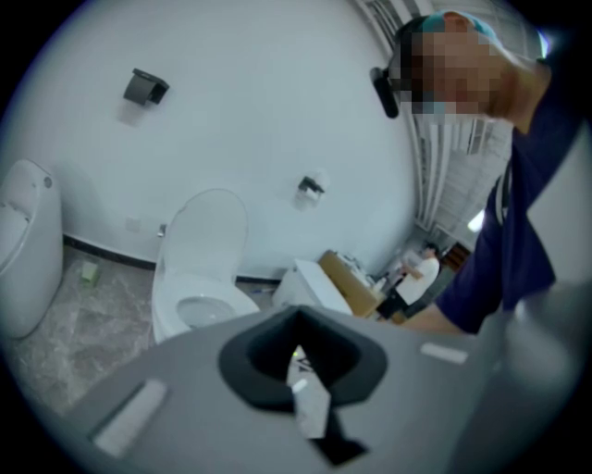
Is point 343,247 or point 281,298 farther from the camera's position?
point 343,247

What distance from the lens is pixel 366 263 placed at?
2.79 metres

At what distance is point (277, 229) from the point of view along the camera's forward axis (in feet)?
3.57

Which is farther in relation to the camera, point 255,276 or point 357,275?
point 357,275

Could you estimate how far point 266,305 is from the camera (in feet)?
3.88

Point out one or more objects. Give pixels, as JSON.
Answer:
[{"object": "person", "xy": [421, 273]}]

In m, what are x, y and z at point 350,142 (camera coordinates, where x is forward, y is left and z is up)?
(0.941, -0.427, 0.751)

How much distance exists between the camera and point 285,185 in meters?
0.91

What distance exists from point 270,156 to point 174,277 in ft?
2.58

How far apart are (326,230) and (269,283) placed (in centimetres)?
81.8

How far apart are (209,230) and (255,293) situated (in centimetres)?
88.7

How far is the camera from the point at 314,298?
3.098 ft

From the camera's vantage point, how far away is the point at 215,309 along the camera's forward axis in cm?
54.0

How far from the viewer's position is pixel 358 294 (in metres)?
1.28

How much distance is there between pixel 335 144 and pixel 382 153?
0.69m

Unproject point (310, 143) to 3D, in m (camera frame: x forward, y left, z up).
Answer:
(0.817, -0.093, 0.612)

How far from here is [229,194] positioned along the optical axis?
0.52 meters

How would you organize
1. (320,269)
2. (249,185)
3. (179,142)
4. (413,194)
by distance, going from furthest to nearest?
(413,194) > (320,269) > (249,185) > (179,142)
